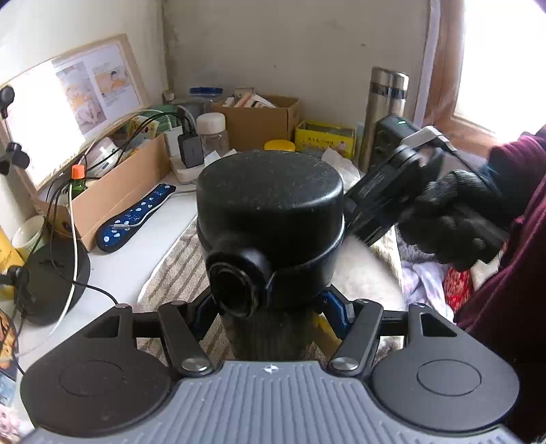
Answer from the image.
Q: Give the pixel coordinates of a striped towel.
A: (x=173, y=277)
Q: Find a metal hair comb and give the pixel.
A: no metal hair comb visible
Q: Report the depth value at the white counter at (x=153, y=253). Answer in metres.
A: 0.353 m
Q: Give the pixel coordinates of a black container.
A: (x=269, y=232)
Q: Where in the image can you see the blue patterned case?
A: (x=136, y=219)
